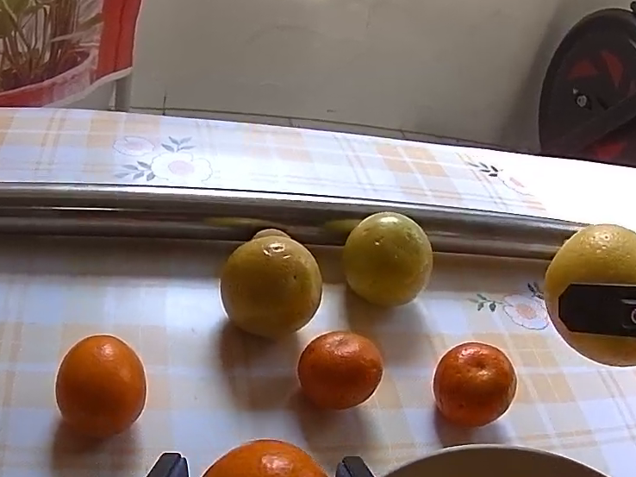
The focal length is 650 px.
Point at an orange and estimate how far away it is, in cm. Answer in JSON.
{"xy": [99, 385], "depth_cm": 23.4}
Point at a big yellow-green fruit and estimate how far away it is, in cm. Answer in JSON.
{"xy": [271, 280], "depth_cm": 27.8}
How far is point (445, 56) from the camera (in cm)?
143.1
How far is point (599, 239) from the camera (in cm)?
22.9
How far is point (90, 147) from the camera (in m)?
0.401
